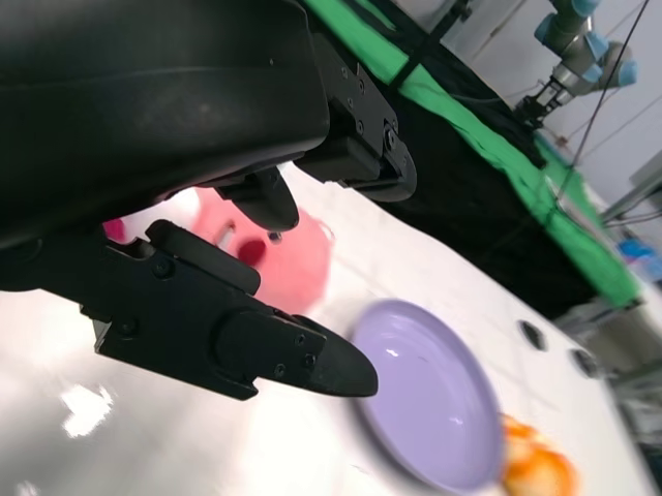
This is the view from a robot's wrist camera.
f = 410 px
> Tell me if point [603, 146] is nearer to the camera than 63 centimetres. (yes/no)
No
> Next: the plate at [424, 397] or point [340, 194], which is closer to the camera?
The plate at [424, 397]
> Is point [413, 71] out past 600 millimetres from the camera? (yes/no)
Yes
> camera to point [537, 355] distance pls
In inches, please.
Around 24.9 inches
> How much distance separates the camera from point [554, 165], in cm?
Around 124.3 centimetres
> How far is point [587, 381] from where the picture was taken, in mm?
Around 680 millimetres
